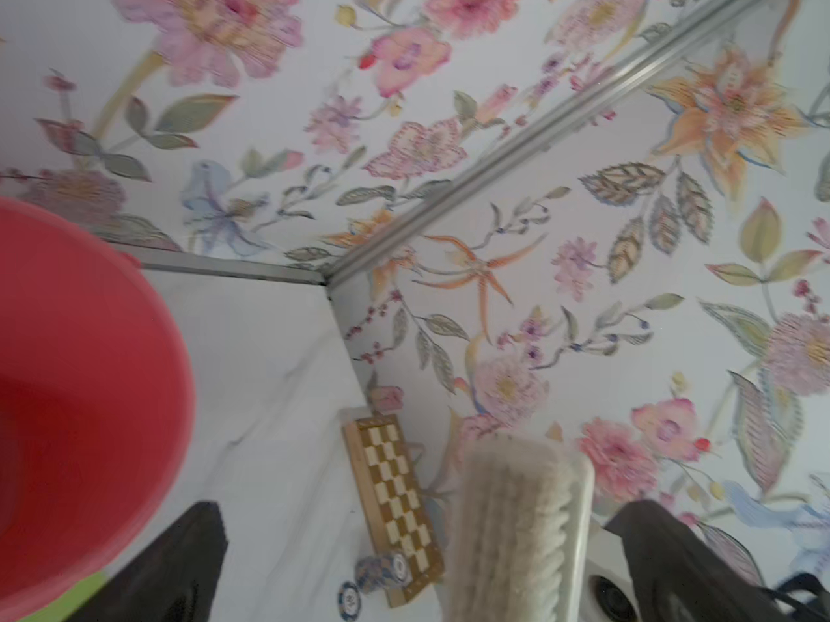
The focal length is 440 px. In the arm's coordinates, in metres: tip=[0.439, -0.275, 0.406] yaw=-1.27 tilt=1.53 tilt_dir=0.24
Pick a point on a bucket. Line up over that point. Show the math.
Bucket: pixel (0, 391)
Where the gripper would land: (427, 528)
Error right in the image ~ -0.072 m
Error up in the image ~ 0.189 m
Image right, in the arm's axes = (cos(yaw), sin(yaw)) = (cos(-1.27), sin(-1.27)) = (0.296, -0.955)
Image up, in the arm's axes = (-sin(yaw), cos(yaw)) = (0.955, 0.296)
Move = error right * image right + error up * image up = -0.072 * (0.296, -0.955) + 0.189 * (0.955, 0.296) = (0.159, 0.125) m
Target = tip + move = (0.439, -0.275) + (0.159, 0.125) = (0.598, -0.150) m
Distance to move = sqrt(0.159**2 + 0.125**2) = 0.202 m
Lined up already (within 0.02 m)? 0.202 >= 0.02, so no
